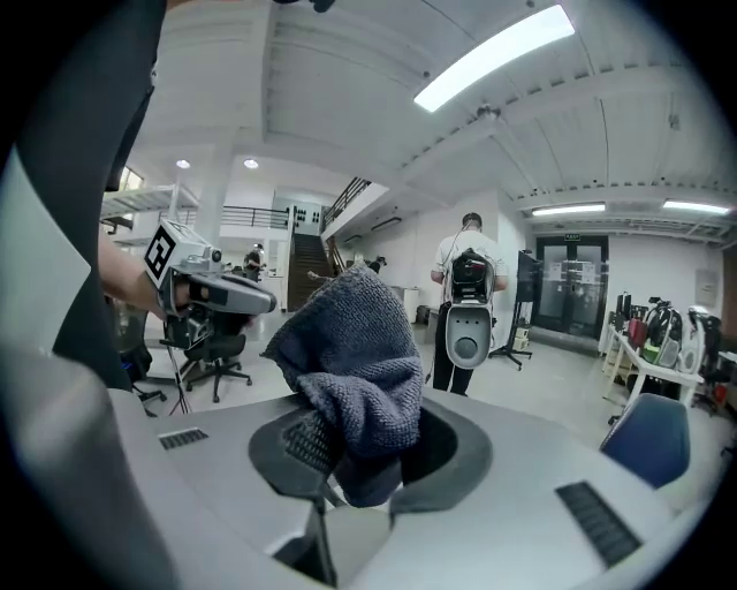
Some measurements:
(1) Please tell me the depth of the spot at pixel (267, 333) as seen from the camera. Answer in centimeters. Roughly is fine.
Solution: 238
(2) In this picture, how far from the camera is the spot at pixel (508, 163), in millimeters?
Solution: 1742
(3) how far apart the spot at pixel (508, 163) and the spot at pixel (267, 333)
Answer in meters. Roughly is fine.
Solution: 4.35
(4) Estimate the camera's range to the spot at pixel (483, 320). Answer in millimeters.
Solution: 1121
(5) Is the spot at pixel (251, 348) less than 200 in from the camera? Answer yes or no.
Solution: yes
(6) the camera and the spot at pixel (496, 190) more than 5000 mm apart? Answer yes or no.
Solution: no
